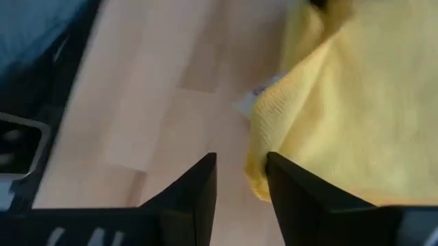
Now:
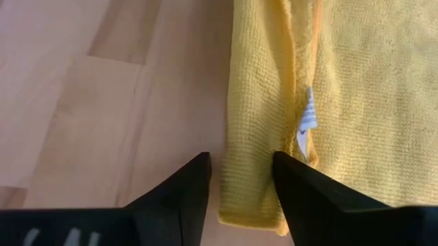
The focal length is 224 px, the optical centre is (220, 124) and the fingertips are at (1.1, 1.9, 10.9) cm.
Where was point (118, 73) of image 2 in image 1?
[197, 99]
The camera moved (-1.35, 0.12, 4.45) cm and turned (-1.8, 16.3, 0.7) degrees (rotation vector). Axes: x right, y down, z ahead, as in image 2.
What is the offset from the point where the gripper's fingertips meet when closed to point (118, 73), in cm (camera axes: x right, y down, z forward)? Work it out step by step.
In image 1: (197, 99)
Lens distortion: small, but there's too little parallax to triangulate reliably
Depth by eye ≈ 10.2 cm
Right of the camera = (x − centre x) × depth / focal length = (118 − 220) × 10.2 / 224 = -4.6 cm
Down from the camera = (y − centre y) × depth / focal length = (73 − 124) × 10.2 / 224 = -2.3 cm
From the fingertips = (right, down, depth) − fingertips = (-4.6, -2.3, 10.2) − (1.1, 1.9, 10.9) = (-5.7, -4.2, -0.7) cm
Is that point where the fingertips would close? no
